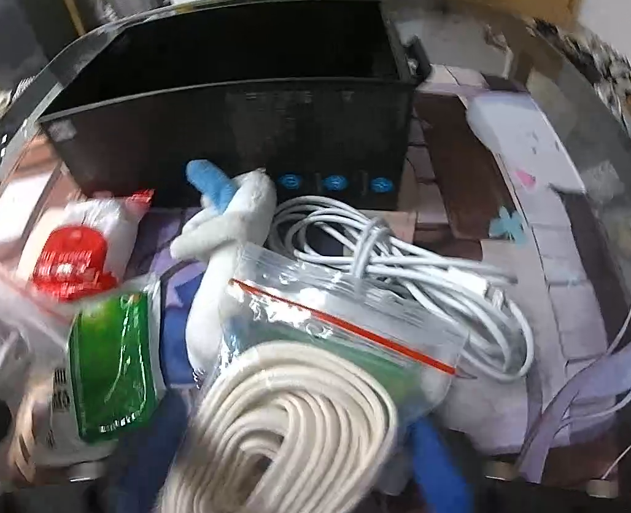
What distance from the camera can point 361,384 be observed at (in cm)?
9.9

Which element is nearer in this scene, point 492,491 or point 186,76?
point 492,491

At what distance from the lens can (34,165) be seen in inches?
9.43

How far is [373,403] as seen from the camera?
0.312 feet

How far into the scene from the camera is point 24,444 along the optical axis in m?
0.121

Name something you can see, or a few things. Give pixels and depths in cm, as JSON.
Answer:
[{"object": "green packet", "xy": [116, 361], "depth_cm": 13.6}, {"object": "blue ear", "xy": [209, 180], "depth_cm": 16.2}]

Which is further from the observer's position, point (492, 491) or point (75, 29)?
point (75, 29)

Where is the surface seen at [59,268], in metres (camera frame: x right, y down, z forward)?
(-0.120, 0.002, 0.148)

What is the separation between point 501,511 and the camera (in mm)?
56

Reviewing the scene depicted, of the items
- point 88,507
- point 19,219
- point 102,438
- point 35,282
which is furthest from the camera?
point 19,219

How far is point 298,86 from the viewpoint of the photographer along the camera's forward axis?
0.132 m

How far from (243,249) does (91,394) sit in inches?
3.44

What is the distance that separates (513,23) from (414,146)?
0.391 meters

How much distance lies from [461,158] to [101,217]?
20.3 cm

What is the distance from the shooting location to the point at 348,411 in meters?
0.096

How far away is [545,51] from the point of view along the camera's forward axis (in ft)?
1.123

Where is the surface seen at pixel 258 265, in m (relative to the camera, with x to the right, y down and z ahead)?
(-0.019, 0.003, 0.125)

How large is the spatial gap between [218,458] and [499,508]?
3.09 inches
